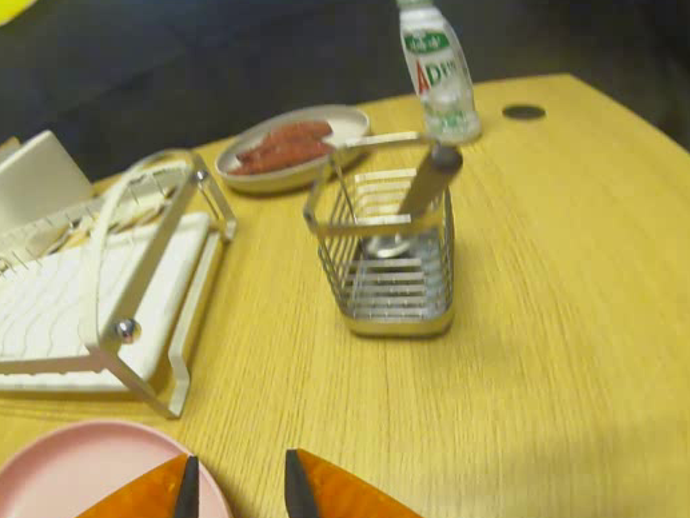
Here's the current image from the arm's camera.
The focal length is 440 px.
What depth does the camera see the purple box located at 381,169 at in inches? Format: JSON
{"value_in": null}
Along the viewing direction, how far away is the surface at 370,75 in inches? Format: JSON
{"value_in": 25.3}
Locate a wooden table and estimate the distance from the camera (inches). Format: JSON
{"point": [577, 366], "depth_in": 8.4}
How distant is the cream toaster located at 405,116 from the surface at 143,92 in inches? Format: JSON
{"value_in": null}
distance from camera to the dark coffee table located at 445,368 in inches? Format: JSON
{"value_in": null}
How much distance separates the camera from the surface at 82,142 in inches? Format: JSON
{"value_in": 27.9}
